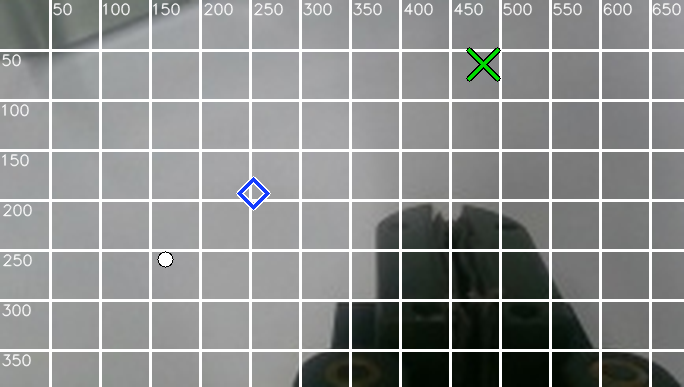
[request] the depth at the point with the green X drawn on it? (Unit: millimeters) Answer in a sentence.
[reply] The camera sees the point with the green X drawn on it at a depth of 168mm.
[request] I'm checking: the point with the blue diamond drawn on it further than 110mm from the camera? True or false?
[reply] true
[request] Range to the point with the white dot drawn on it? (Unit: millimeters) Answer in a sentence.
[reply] The distance between the lens and the point with the white dot drawn on it is 167mm.
